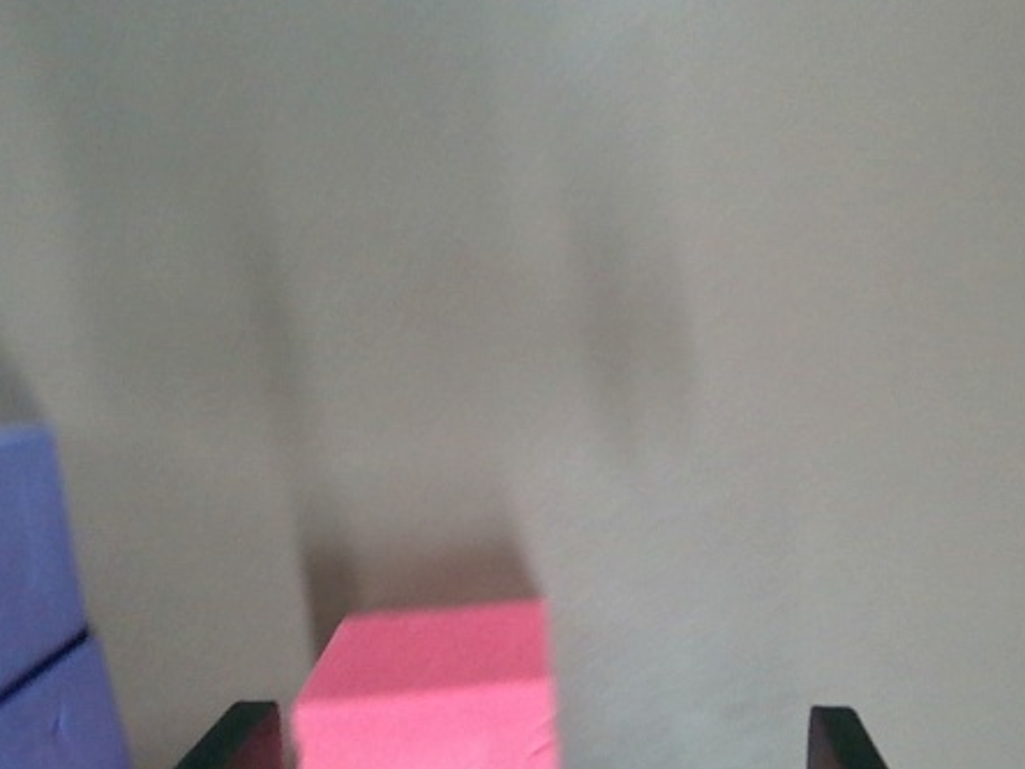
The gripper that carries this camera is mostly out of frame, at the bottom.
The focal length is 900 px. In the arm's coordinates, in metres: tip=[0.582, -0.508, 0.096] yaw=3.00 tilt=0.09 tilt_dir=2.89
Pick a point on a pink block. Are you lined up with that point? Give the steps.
Pink block: at (425, 710)
Where the gripper would land: (540, 683)
Gap right in the picture ≈ -0.024 m
Gap up in the picture ≈ -0.002 m
Picture right, in the arm's axes = (cos(yaw), sin(yaw)) = (cos(3.00), sin(3.00)) = (-0.990, 0.141)
Picture up, in the arm's axes = (-sin(yaw), cos(yaw)) = (-0.141, -0.990)
Move = gap right × picture right + gap up × picture up = -0.024 × (-0.990, 0.141) + (-0.002) × (-0.141, -0.990) = (0.024, -0.001) m
Target = tip + move = (0.582, -0.508) + (0.024, -0.001) = (0.606, -0.509) m
Distance to move = √(0.024² + (-0.001)²) = 0.024 m
Lined up (within 0.02 m)? 0.024 ≥ 0.02, so no
